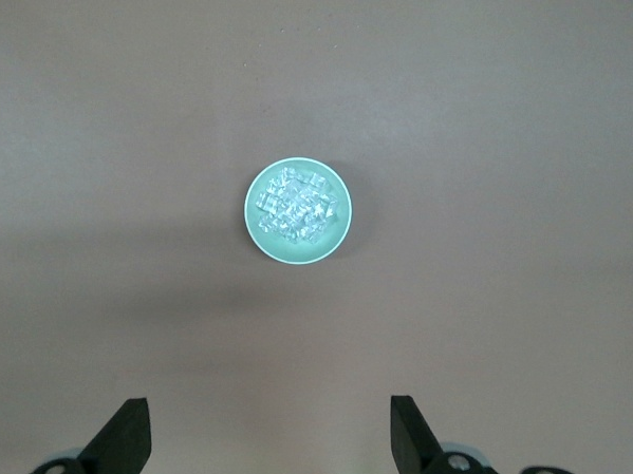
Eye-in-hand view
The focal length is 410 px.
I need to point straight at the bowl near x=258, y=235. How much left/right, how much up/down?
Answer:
left 0.037 metres / up 0.041 metres
